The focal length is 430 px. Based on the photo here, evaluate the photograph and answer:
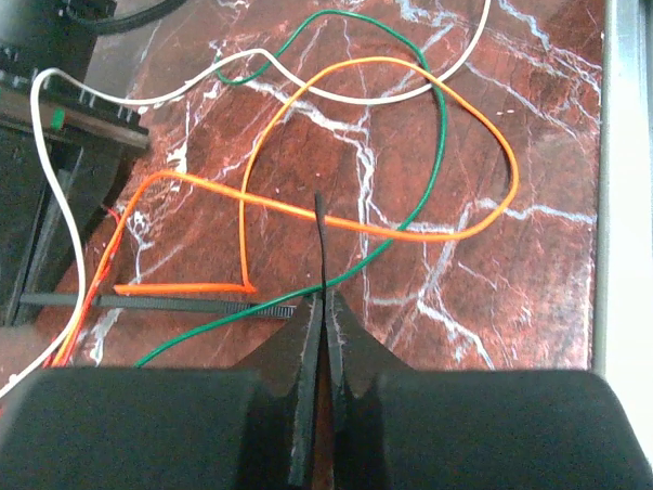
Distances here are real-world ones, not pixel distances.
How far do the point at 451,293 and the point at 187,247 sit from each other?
108 mm

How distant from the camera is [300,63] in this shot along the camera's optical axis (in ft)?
0.695

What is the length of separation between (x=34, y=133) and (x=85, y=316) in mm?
72

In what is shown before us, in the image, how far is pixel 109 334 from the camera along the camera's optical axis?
0.169m

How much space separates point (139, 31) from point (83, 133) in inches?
4.97

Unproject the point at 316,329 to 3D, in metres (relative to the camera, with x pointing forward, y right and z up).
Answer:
(0.106, -0.002, -0.021)

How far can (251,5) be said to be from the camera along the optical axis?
0.796ft

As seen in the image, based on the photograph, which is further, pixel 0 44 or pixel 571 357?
pixel 0 44

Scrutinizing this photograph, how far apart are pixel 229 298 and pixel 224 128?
0.288 ft

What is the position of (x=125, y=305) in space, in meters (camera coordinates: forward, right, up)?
(0.168, -0.080, -0.024)

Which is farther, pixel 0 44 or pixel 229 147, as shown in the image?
pixel 229 147

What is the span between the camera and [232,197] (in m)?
0.185

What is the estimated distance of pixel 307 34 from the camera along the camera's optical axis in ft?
0.724

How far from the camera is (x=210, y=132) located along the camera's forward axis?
20.5 centimetres

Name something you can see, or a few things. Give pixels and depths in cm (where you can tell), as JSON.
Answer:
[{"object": "thin black zip tie strip", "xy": [321, 239]}, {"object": "aluminium rail", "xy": [632, 201], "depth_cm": 14.4}]

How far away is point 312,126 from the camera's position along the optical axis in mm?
192

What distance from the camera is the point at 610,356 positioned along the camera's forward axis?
126mm

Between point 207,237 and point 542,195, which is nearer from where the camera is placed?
point 542,195
